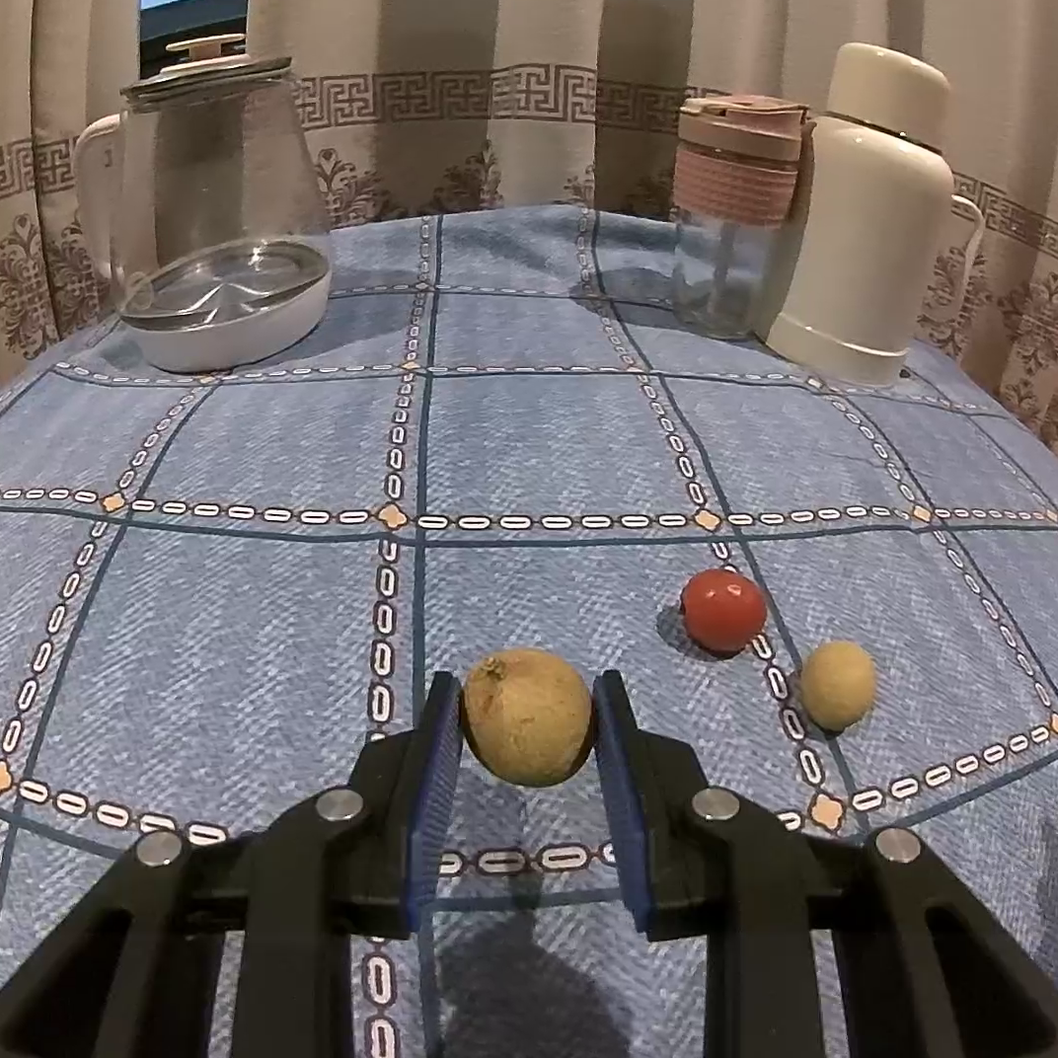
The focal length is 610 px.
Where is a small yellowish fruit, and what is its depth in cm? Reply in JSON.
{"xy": [837, 683], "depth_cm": 16.4}
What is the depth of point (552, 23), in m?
0.347
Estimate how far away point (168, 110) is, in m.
0.230
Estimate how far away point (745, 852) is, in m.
0.067
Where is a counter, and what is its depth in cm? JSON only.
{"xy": [238, 612], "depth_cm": 18.9}
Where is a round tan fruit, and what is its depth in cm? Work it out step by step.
Position in the image: (529, 716)
Endpoints: (527, 648), (527, 787)
Size in pixels = 787 − 648 = 139 px
Physical size ≈ 2.7 cm
Distance = focal length × physical size / size in pixels = 610 × 2.7 / 139 = 11.8 cm
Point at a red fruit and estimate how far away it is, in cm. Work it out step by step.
Position in the image: (723, 609)
Endpoints: (691, 641), (752, 580)
Size in pixels = √((752 − 691)² + (641 − 580)²) = 86 px
Physical size ≈ 2.8 cm
Distance = focal length × physical size / size in pixels = 610 × 2.8 / 86 = 19.9 cm
